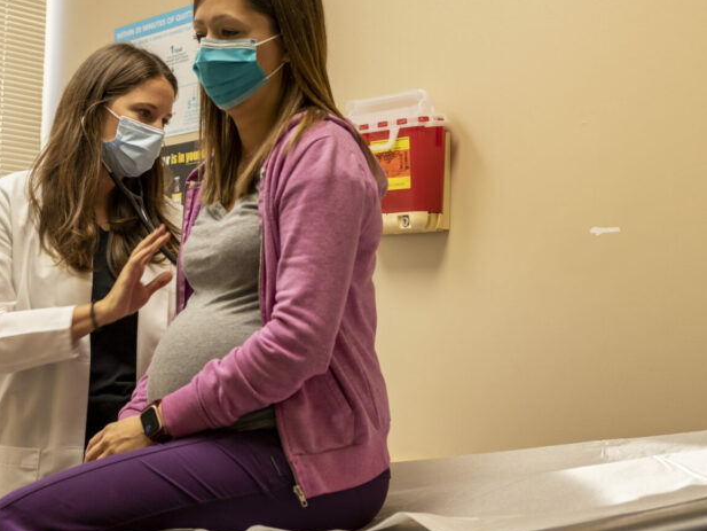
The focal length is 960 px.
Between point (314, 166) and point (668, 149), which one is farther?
point (668, 149)

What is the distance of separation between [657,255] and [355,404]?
99 cm

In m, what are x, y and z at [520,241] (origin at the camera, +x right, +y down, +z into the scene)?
(0.37, -0.06, 2.20)

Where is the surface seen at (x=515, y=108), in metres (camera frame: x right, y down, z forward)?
(0.37, -0.36, 2.23)

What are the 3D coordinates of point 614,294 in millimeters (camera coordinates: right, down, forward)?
(537, 58, 2048)

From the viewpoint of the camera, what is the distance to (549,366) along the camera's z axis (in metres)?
2.14

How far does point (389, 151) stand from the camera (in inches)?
92.4

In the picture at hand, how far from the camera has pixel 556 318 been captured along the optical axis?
2135mm

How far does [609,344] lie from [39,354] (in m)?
1.15

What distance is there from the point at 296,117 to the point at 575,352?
1.04 m

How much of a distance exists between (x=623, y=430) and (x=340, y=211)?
1.07 m

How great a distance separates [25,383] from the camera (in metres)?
1.78

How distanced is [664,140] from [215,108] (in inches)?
38.1

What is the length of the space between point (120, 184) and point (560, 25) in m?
1.03

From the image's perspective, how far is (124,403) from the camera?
1.80 meters

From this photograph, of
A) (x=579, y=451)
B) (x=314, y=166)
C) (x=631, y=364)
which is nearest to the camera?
(x=314, y=166)

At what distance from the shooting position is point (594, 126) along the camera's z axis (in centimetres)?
210

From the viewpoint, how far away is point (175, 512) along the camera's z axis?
1.16 metres

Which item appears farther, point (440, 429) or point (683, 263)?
point (440, 429)

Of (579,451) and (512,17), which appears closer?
(579,451)

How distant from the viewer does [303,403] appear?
1.20 metres

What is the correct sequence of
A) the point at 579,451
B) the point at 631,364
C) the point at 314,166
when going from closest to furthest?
the point at 314,166 → the point at 579,451 → the point at 631,364

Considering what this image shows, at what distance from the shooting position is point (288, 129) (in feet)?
4.29
